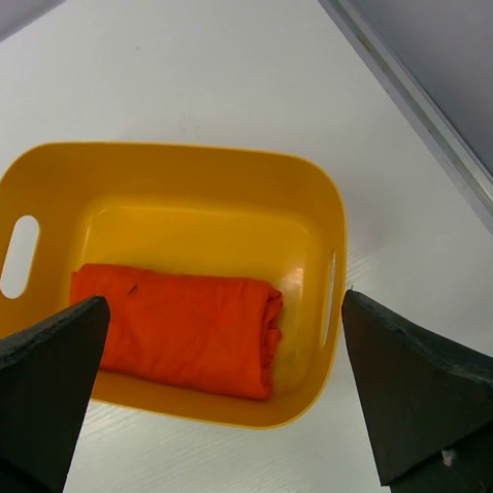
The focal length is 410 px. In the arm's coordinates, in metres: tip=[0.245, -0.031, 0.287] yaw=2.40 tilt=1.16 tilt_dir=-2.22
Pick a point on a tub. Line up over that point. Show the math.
Tub: pixel (164, 150)
Spot straight below the gripper: (290, 342)
Error right in the picture ≈ -0.089 m
Error up in the picture ≈ 0.156 m
Picture right, in the arm's axes = (cos(yaw), sin(yaw)) = (cos(2.40), sin(2.40)) = (-0.737, 0.675)
Picture up, in the arm's axes = (-sin(yaw), cos(yaw)) = (-0.675, -0.737)
Move = error right * picture right + error up * picture up = -0.089 * (-0.737, 0.675) + 0.156 * (-0.675, -0.737) = (-0.040, -0.175) m
Target = tip + move = (0.245, -0.031) + (-0.040, -0.175) = (0.205, -0.206) m
Distance to move = sqrt((-0.040)^2 + (-0.175)^2) = 0.180 m
Lined up to begin with (within 0.02 m)? 0.180 >= 0.02, so no
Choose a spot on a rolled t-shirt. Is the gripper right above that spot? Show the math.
Rolled t-shirt: pixel (179, 328)
Spot straight below the gripper: (290, 342)
Error right in the picture ≈ -0.095 m
Error up in the picture ≈ 0.012 m
Picture right, in the arm's axes = (cos(yaw), sin(yaw)) = (cos(2.40), sin(2.40)) = (-0.737, 0.675)
Picture up, in the arm's axes = (-sin(yaw), cos(yaw)) = (-0.675, -0.737)
Move = error right * picture right + error up * picture up = -0.095 * (-0.737, 0.675) + 0.012 * (-0.675, -0.737) = (0.062, -0.073) m
Target = tip + move = (0.245, -0.031) + (0.062, -0.073) = (0.307, -0.104) m
Distance to move = sqrt(0.062^2 + (-0.073)^2) = 0.096 m
Lined up (within 0.02 m)? 0.096 >= 0.02, so no
